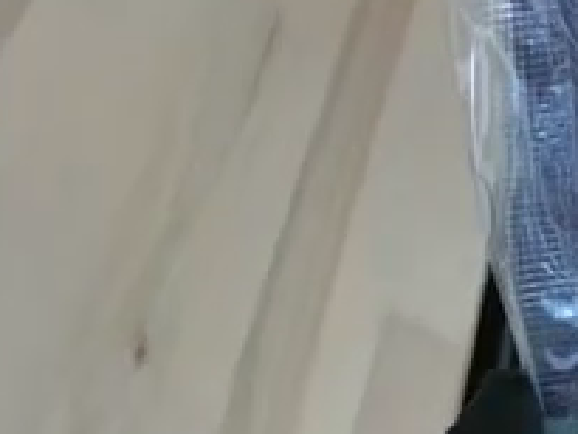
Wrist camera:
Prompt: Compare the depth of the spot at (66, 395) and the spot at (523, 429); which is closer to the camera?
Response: spot at (523, 429)

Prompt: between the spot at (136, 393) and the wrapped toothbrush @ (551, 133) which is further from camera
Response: spot at (136, 393)

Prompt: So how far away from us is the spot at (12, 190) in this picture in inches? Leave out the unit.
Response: 9.8

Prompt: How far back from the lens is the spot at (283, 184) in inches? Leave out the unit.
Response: 11.9

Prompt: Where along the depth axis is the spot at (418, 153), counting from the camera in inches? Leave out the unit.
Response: 13.6

